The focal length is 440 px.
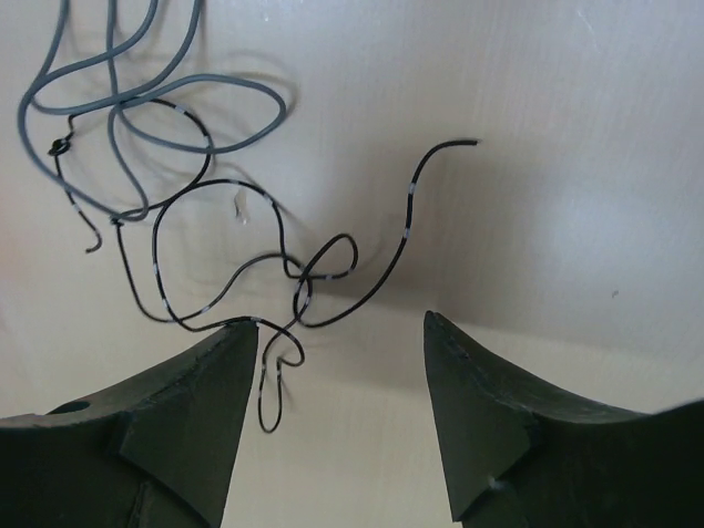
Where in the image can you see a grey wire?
[142,110]

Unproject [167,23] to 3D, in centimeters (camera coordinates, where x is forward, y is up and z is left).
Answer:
(12.9, 7.1, 5.4)

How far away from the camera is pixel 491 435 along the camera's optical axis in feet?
0.24

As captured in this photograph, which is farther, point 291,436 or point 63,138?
point 291,436

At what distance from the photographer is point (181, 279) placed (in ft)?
0.58

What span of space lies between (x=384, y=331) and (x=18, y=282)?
0.571ft

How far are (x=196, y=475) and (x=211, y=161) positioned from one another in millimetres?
98

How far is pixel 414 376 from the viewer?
0.17m

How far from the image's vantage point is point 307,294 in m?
0.17

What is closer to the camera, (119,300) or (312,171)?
(312,171)

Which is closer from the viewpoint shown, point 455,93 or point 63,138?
point 455,93

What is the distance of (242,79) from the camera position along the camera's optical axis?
5.15 inches

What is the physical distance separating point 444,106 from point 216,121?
71mm

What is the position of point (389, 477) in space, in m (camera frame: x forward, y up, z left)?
(0.205, -0.101, -0.018)

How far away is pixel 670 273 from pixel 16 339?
0.29 metres

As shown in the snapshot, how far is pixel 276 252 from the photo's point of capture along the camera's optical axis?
0.521ft

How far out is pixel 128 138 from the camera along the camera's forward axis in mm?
151

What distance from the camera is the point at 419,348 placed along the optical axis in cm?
16.4
